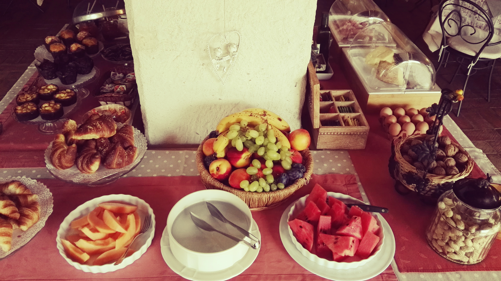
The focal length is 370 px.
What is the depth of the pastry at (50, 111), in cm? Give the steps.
Edge pixels: (39, 110), (63, 110)
Physical size ≈ 8.3 cm
Size in pixels = 63 - 39 = 24 px
Depth = focal length × physical size / size in pixels = 370 × 8.3 / 24 = 128.0 cm
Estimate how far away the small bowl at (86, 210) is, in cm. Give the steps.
Edge pixels: (57, 233), (154, 233)
Physical size ≈ 24.6 cm
Size in pixels = 154 - 57 = 97 px
Depth = focal length × physical size / size in pixels = 370 × 24.6 / 97 = 93.8 cm
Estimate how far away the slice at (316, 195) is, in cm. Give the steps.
Edge pixels: (319, 184), (306, 206)
Physical size ≈ 6.8 cm
Size in pixels = √((319 - 306)² + (206 - 184)²) = 26 px
Depth = focal length × physical size / size in pixels = 370 × 6.8 / 26 = 96.8 cm
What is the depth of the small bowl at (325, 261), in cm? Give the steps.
Edge pixels: (288, 231), (383, 231)
Physical size ≈ 24.3 cm
Size in pixels = 383 - 288 = 95 px
Depth = focal length × physical size / size in pixels = 370 × 24.3 / 95 = 94.6 cm
